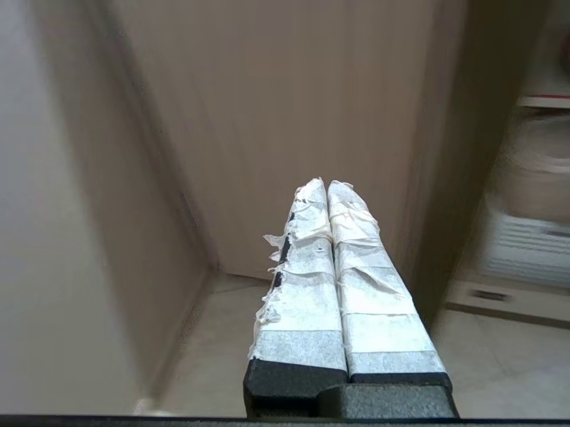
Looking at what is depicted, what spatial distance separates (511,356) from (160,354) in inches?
29.74

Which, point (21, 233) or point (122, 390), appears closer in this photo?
point (21, 233)

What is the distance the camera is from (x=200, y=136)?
622 mm

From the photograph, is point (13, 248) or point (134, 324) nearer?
point (13, 248)

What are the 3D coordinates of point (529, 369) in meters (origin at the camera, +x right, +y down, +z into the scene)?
(0.506, 0.323, 0.776)

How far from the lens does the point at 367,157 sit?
1.880ft

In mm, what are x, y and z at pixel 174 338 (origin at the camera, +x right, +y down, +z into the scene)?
(-254, 288, 881)

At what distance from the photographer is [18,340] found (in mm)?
492

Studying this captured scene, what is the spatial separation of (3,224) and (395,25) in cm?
50.1

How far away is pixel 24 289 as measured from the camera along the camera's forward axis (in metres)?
0.490

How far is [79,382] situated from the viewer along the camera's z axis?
0.612m

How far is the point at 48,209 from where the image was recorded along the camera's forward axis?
512mm

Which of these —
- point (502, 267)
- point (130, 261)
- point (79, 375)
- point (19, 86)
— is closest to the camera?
point (19, 86)

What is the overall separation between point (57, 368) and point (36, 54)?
43.0 centimetres

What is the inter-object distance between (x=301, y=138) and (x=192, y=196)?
27.8 cm

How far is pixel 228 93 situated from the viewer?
546mm

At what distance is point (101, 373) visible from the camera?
2.177 feet

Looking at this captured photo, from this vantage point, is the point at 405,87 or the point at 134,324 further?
the point at 134,324

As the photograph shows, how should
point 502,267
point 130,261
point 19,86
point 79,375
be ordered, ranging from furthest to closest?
point 502,267, point 130,261, point 79,375, point 19,86

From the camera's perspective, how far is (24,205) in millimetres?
473

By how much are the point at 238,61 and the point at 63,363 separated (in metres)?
0.505

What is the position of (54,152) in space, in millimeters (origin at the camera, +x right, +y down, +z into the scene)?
(-300, -79, 507)

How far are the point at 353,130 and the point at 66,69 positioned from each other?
38.9 centimetres
